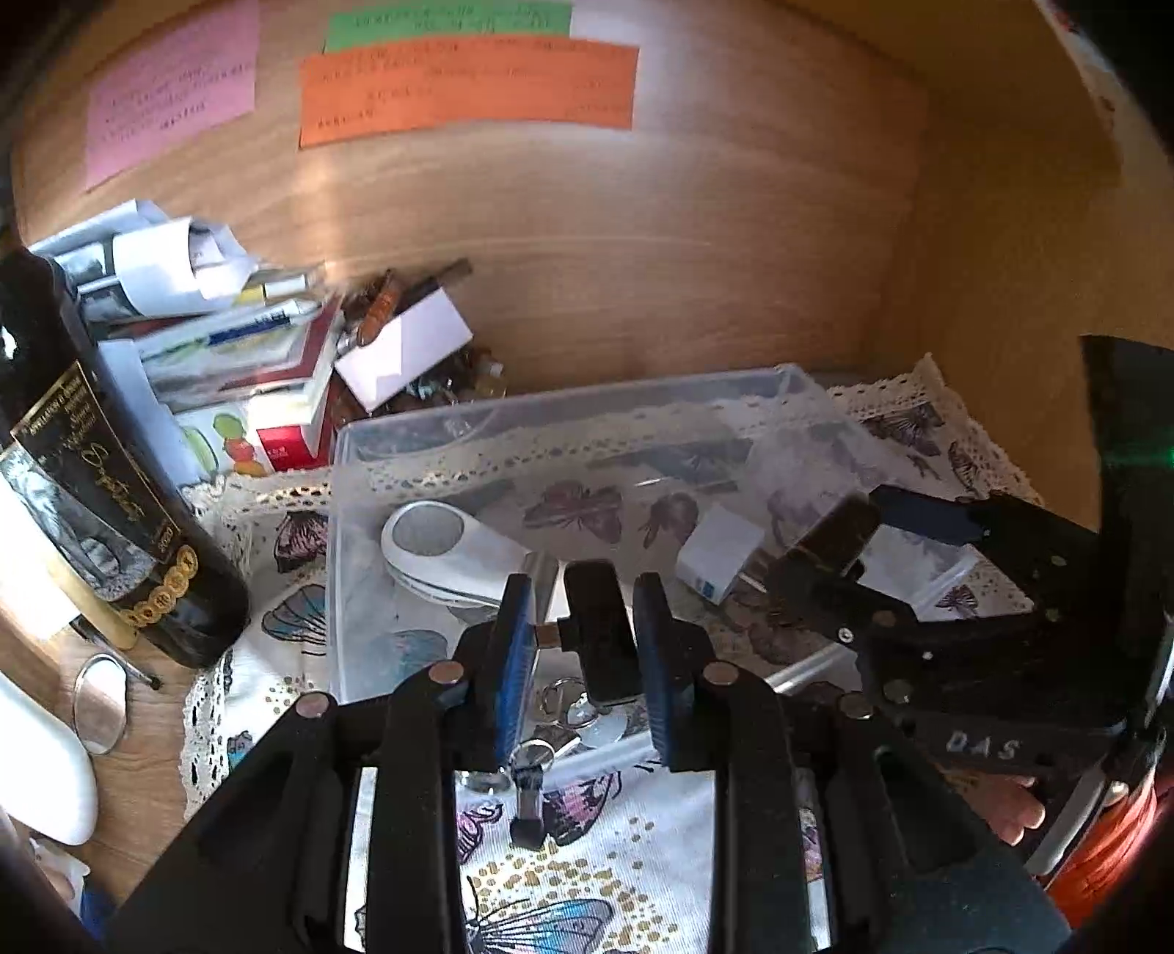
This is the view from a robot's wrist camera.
Locate a small box with one point. (720, 551)
